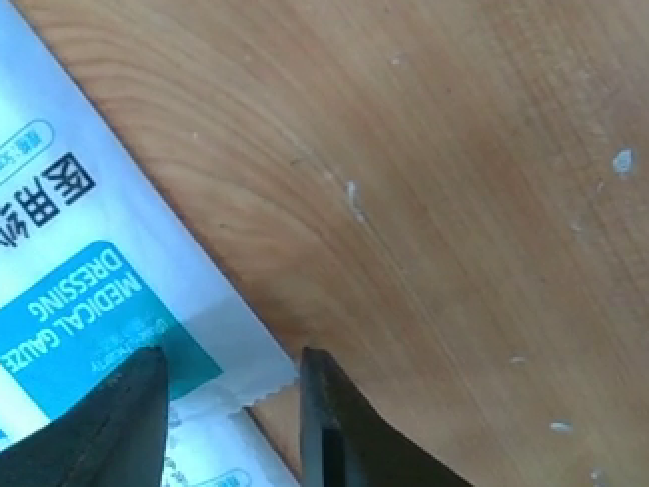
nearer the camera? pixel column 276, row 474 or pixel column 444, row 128 pixel column 444, row 128
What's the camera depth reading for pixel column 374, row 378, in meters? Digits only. 0.150
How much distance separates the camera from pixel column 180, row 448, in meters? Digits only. 0.160
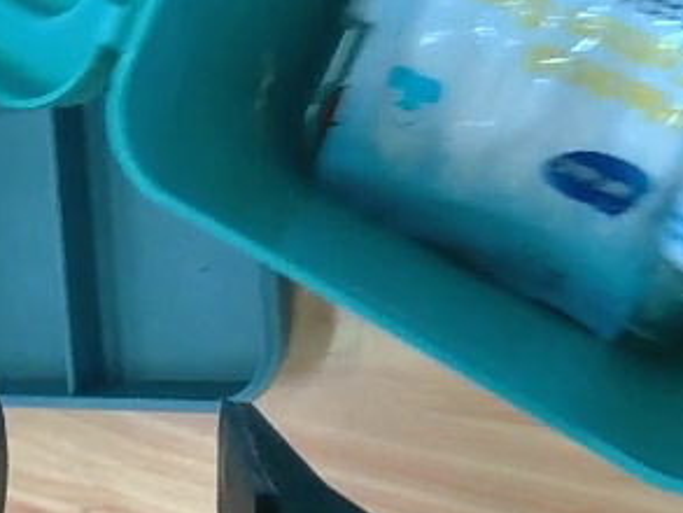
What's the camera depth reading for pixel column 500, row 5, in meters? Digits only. 0.253
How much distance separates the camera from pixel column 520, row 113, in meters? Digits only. 0.264
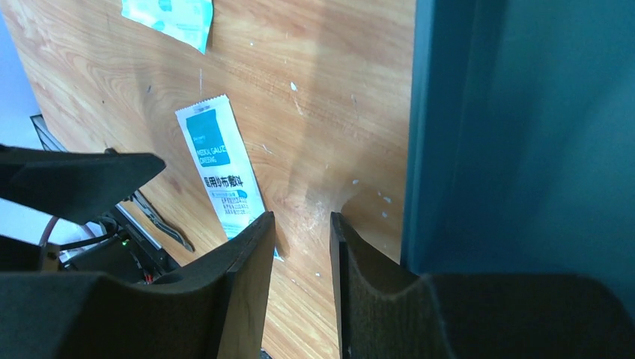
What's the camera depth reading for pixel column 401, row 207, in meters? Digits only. 0.125
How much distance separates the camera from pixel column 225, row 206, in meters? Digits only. 0.210
